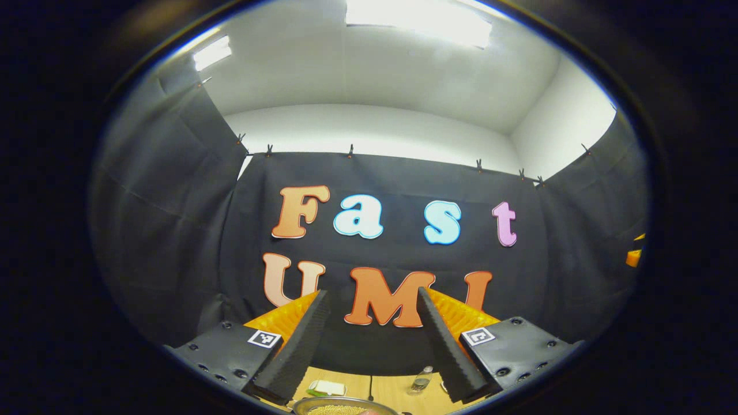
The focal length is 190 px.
(1) Relative to the camera, is the surface at (345, 252) farther off than the surface at (458, 330)?
Solution: Yes.
(2) How far is the surface at (280, 315) away from the surface at (221, 238)?
Solution: 796 mm.
(3) Quick check: how far is the surface at (236, 293) from the surface at (280, 318)?
Solution: 771 mm.
(4) How far does the surface at (236, 293) lie from the point of view of this shot?
Solution: 543 mm.
(5) Depth estimate for the surface at (243, 177), please.
Solution: 742 mm.
(6) I need the actual distance from the surface at (458, 330) to the surface at (345, 252), not the on-screen one.
Solution: 546 mm.
